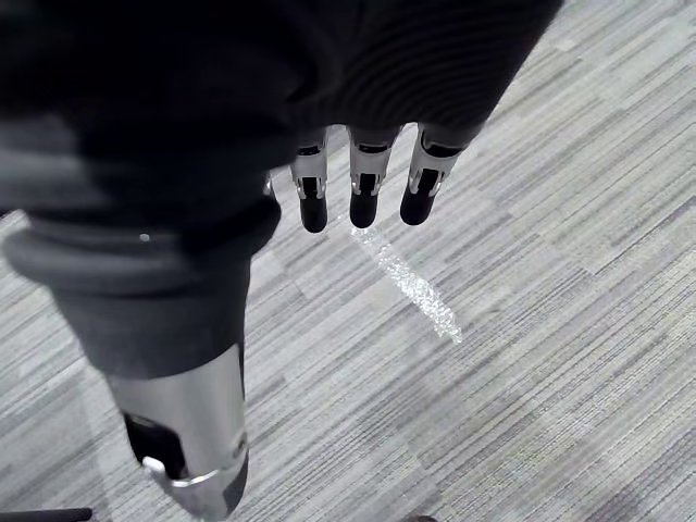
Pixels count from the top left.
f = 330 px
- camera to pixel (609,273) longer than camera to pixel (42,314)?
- Nope.
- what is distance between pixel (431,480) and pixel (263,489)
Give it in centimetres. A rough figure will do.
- I'd say 30 centimetres.
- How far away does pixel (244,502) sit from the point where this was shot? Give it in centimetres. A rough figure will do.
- Approximately 60 centimetres.
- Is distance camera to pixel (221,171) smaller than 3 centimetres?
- Nope.
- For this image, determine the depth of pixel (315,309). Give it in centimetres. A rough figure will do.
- Maybe 74 centimetres.
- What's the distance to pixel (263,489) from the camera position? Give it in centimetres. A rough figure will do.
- Somewhere near 60 centimetres.
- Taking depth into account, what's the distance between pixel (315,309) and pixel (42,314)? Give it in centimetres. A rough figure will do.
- About 91 centimetres, straight-line.
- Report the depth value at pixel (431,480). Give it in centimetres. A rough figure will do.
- Roughly 53 centimetres.
